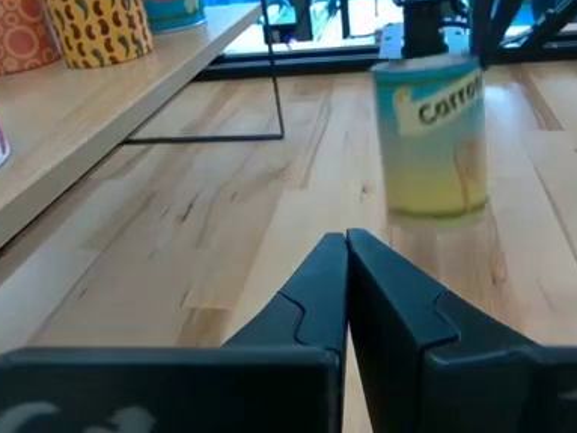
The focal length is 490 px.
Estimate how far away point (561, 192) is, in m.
0.393
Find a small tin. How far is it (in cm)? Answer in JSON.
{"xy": [431, 124], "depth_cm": 28.7}
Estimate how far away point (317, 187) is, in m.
0.442
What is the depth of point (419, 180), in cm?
30.4
